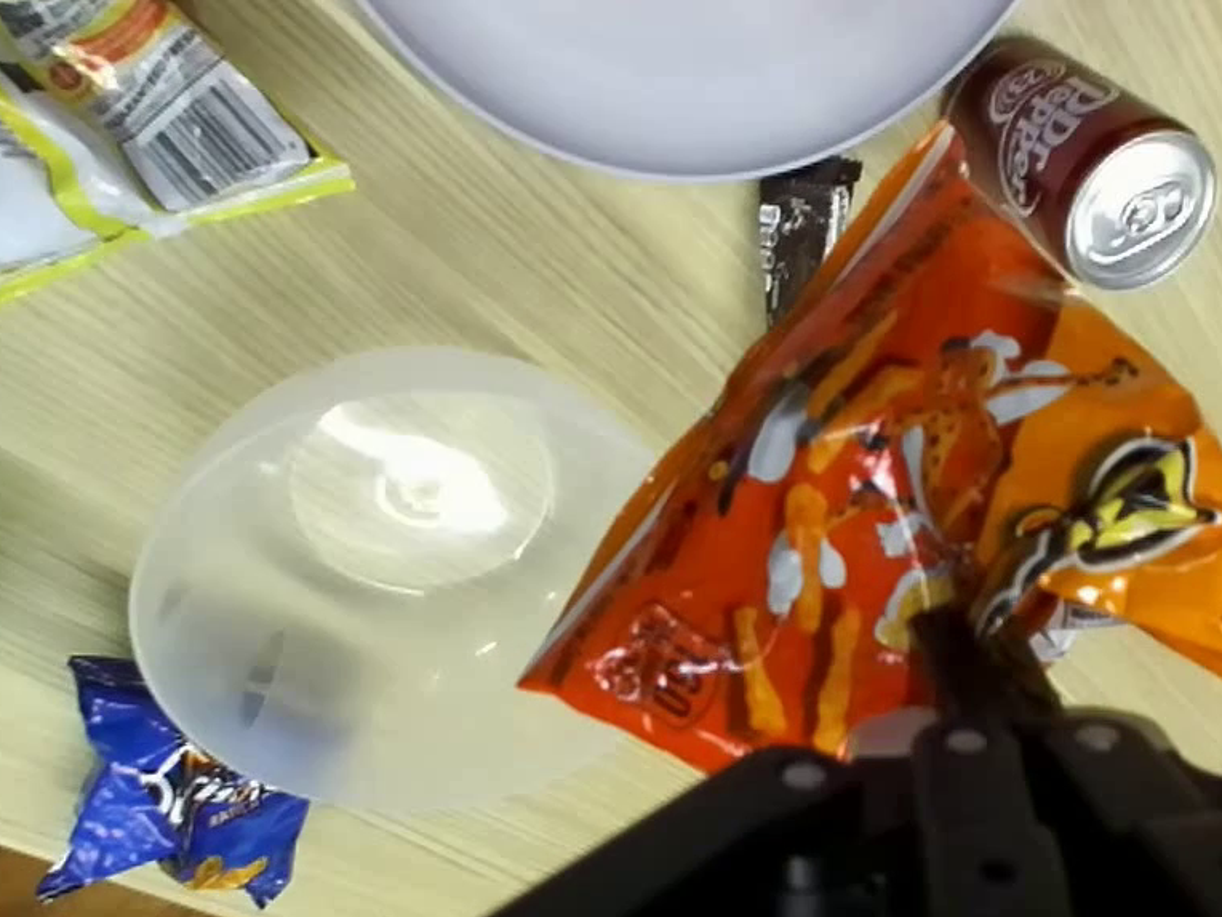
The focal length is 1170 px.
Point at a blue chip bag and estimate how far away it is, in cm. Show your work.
Location: (178, 813)
Endpoints: (91, 780), (306, 811)
Apparent size = sqrt((306 - 91)^2 + (811 - 780)^2) = 217 px
True size ≈ 9.1 cm
Distance = focal length * true size / apparent size = 1170 * 9.1 / 217 = 49.1 cm
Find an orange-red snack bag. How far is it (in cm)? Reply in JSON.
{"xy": [954, 453], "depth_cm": 16.2}
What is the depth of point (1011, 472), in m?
0.159
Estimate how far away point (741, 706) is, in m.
0.169
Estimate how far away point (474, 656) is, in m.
0.526
